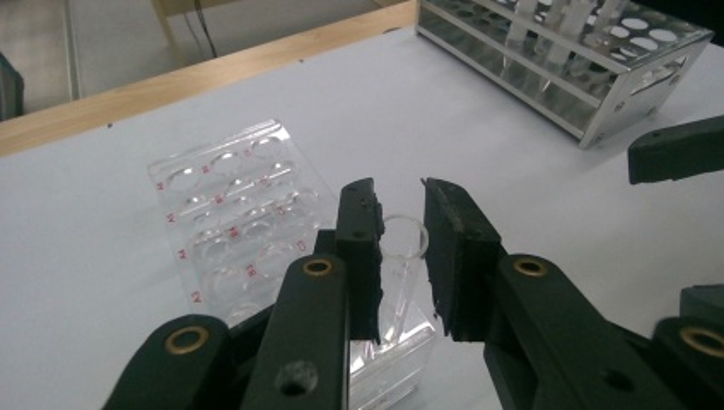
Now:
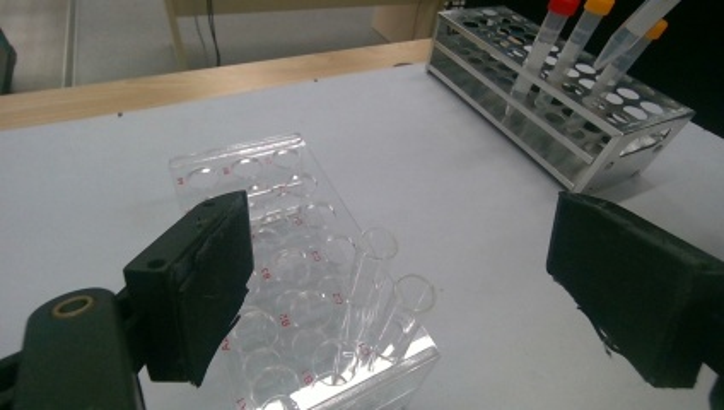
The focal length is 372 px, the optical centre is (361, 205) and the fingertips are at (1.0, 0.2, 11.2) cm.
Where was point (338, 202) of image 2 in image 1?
[323, 186]
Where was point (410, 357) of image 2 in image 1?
[406, 340]
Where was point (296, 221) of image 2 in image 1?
[280, 212]
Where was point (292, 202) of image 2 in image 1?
[276, 193]
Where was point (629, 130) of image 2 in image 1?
[637, 64]
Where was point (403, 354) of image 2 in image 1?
[398, 337]
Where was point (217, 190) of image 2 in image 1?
[199, 190]
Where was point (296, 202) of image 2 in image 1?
[280, 192]
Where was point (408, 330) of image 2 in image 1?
[401, 313]
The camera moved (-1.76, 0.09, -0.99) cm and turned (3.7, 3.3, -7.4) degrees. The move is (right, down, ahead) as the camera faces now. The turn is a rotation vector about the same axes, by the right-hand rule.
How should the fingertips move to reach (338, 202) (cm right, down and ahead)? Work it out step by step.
Same point in image 1: (323, 186)
Lens distortion: small
Corrected for the turn = (323, 186) rotated by (-3.7, -3.3, 7.4) degrees = (303, 204)
Parallax in x = 303 - 338 = -35 px
Pixels from centre = 303 - 361 = -58 px
Depth = (focal length * move right - pixels from centre * move ahead) / parallax = (372 * (-1.76) - (-58) * (-0.99)) / (-35) = (-654.72 - 57.42) / (-35) = -712.14 / (-35) = 20.3 cm
Right of the camera = (x - centre x) * depth / focal length = (338 - 361) * 20.3 / 372 = -1.3 cm
Down from the camera = (y - centre y) * depth / focal length = (202 - 205) * 20.3 / 372 = -0.2 cm
Offset = (right, down, depth) - fingertips = (-1.3, -0.2, 20.3) - (1.0, 0.2, 11.2) = (-2.3, -0.4, 9.1) cm
Would closing now pinch that exact spot? no
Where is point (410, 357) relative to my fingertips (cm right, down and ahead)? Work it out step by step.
Same point in image 1: (406, 340)
Lens distortion: small
Corrected for the turn = (406, 340) rotated by (-3.7, -3.3, 7.4) degrees = (366, 371)
Parallax in x = 366 - 410 = -44 px
Pixels from centre = 366 - 361 = 5 px
Depth = (focal length * move right - pixels from centre * move ahead) / parallax = (372 * (-1.76) - 5 * (-0.99)) / (-44) = (-654.72 - (-4.95)) / (-44) = -649.77 / (-44) = 14.8 cm
Right of the camera = (x - centre x) * depth / focal length = (410 - 361) * 14.8 / 372 = 1.9 cm
Down from the camera = (y - centre y) * depth / focal length = (357 - 205) * 14.8 / 372 = 6.0 cm
Offset = (right, down, depth) - fingertips = (1.9, 6.0, 14.8) - (1.0, 0.2, 11.2) = (0.9, 5.8, 3.6) cm
Would closing now pinch that exact spot? no
